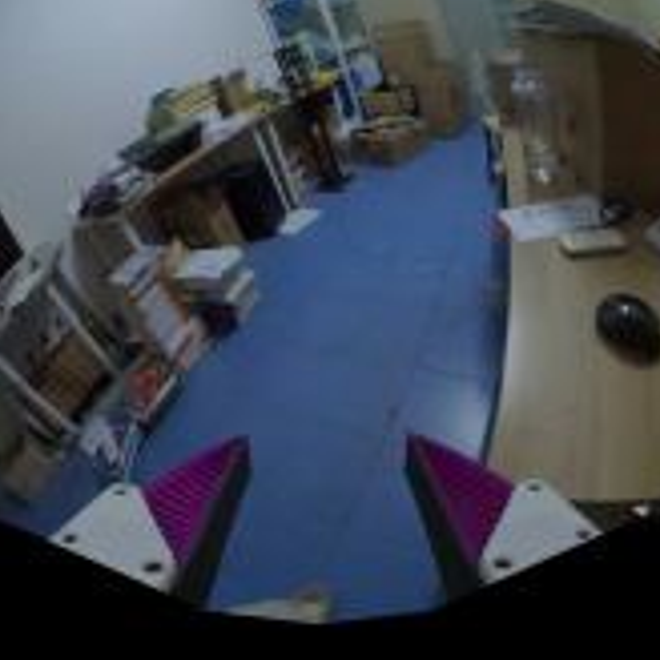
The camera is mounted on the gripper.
Q1. Estimate, in the real 3D scene, the distance from the spot at (235, 561) to the spot at (142, 62). Use feet. Use a full sentence.
A1. The vector from the spot at (235, 561) to the spot at (142, 62) has a length of 9.1 ft.

Q2. Estimate, in the real 3D scene, the distance from the spot at (94, 299) to the spot at (223, 517). Use feet. Use a full sentence.
A2. The vector from the spot at (94, 299) to the spot at (223, 517) has a length of 6.9 ft.

Q3. Estimate, in the real 3D scene, the distance from the spot at (231, 360) to the spot at (211, 392). Use feet. Use a full sentence.
A3. The vector from the spot at (231, 360) to the spot at (211, 392) has a length of 0.6 ft.

Q4. Is the spot at (231, 360) nearer to the point the photo was taken from than the spot at (235, 561)? Reply YES or NO.
A4. NO

Q5. Which object, the spot at (211, 392) or the spot at (94, 299), has more distance to the camera? Use a full sentence.
A5. Comparing how far the spot at (211, 392) and the spot at (94, 299) are from the camera, the farther is the spot at (94, 299).

Q6. Could you estimate how far the spot at (263, 505) is from the camera, in feet? Use a full sentence.
A6. The camera sees the spot at (263, 505) at a depth of 3.3 ft.

Q7. Seen from the camera, which is farther off, the spot at (142, 62) or the spot at (223, 517)? Use a full sentence.
A7. From the camera's viewpoint, the farther of the spot at (142, 62) and the spot at (223, 517) is the spot at (142, 62).

